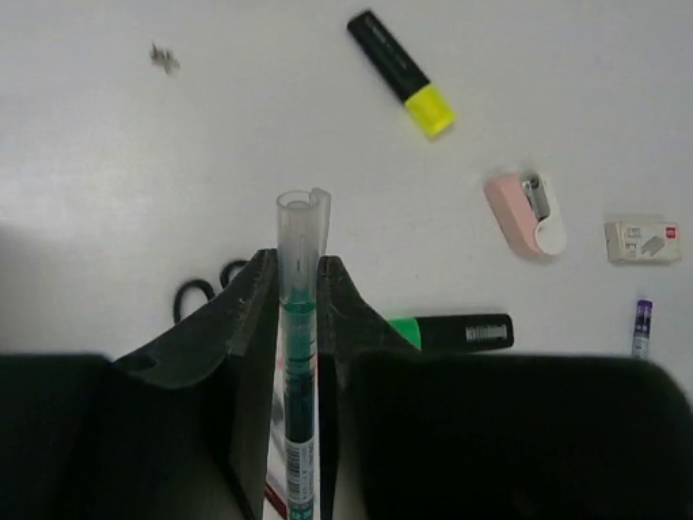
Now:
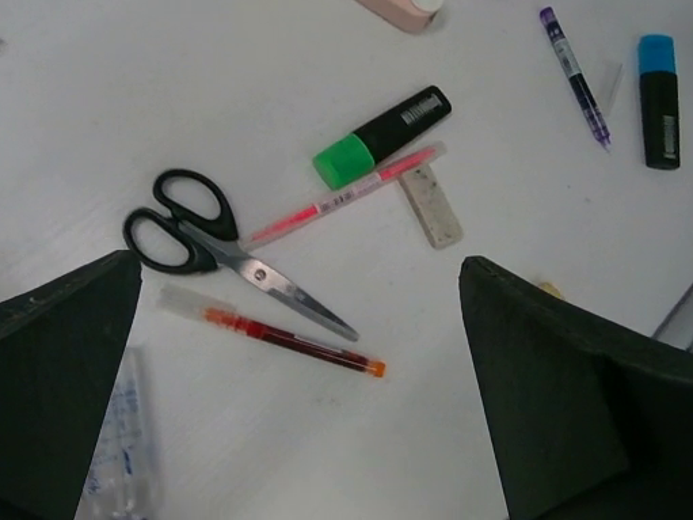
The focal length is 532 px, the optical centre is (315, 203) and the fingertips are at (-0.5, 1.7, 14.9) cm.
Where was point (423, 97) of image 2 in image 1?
[494, 322]
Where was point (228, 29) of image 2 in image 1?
[367, 161]
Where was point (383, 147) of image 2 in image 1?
[434, 346]
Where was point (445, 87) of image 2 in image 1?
[517, 320]
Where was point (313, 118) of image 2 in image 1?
[391, 283]
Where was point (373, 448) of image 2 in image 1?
out of view
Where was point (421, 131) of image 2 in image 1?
[473, 350]
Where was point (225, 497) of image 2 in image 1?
out of view
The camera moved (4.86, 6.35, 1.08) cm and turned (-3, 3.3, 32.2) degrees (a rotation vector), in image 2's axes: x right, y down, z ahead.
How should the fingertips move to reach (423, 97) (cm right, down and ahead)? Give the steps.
Same point in image 1: (494, 322)
Lens distortion: small
With the camera's turn undone = (494, 322) rotated by (3, -3.3, -32.2) degrees = (488, 190)
Shift in y = 190 - 97 = 93 px
Pixels from centre = 190 - 203 = -13 px
Depth = (focal length * move down - pixels from centre * move ahead) / shift = (532 * 6.35 - (-13) * 1.08) / 93 = (3378.2 - (-14.04)) / 93 = 3392.24 / 93 = 36.5 cm
Right of the camera = (x - centre x) * depth / focal length = (423 - 315) * 36.5 / 532 = 7.4 cm
Down from the camera = (y - centre y) * depth / focal length = (97 - 203) * 36.5 / 532 = -7.3 cm
Offset = (right, down, depth) - fingertips = (7.4, -7.3, 36.5) - (-0.5, 1.7, 14.9) = (7.9, -9.0, 21.6) cm
Between the fingers? no
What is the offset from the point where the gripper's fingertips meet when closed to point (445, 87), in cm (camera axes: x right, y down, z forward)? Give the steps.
Same point in image 1: (517, 320)
Lens distortion: small
With the camera's turn undone = (517, 320) rotated by (3, -3.3, -32.2) degrees = (506, 177)
Shift in y = 177 - 87 = 90 px
Pixels from centre = 177 - 203 = -26 px
Depth = (focal length * move down - pixels from centre * move ahead) / shift = (532 * 6.35 - (-26) * 1.08) / 90 = (3378.2 - (-28.08)) / 90 = 3406.28 / 90 = 37.8 cm
Right of the camera = (x - centre x) * depth / focal length = (445 - 315) * 37.8 / 532 = 9.2 cm
Down from the camera = (y - centre y) * depth / focal length = (87 - 203) * 37.8 / 532 = -8.2 cm
Offset = (right, down, depth) - fingertips = (9.2, -8.2, 37.8) - (-0.5, 1.7, 14.9) = (9.7, -9.9, 22.9) cm
Between the fingers? no
